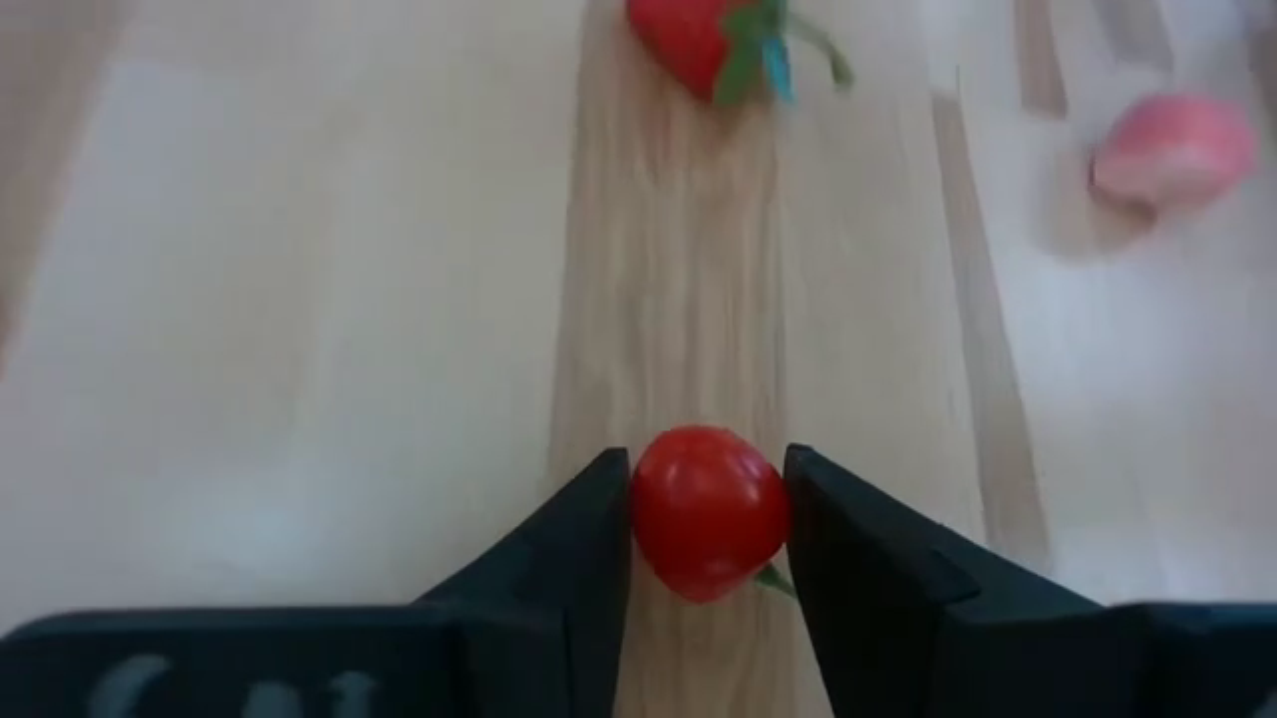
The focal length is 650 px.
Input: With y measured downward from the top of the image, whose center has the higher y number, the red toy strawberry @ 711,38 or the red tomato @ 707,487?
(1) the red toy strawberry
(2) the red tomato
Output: 2
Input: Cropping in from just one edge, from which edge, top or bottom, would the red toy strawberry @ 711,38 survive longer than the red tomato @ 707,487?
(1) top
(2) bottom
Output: 2
